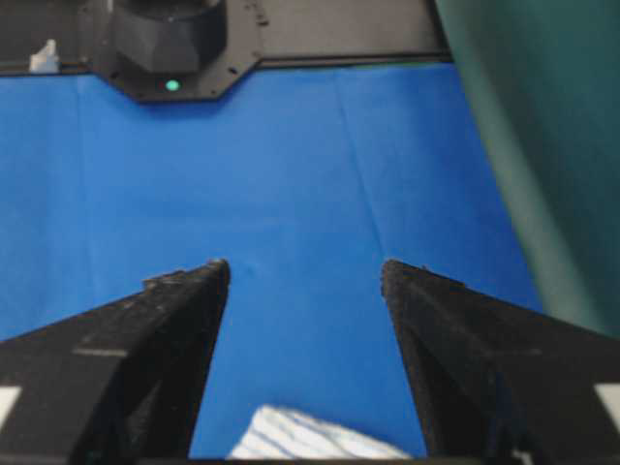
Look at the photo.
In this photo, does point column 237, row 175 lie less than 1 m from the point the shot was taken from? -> yes
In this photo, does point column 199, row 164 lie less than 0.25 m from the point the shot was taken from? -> no
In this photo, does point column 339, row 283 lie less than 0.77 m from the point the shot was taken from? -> yes
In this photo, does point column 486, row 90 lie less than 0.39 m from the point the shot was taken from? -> no
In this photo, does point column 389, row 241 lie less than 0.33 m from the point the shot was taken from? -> no
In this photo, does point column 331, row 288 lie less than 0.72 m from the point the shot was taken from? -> yes
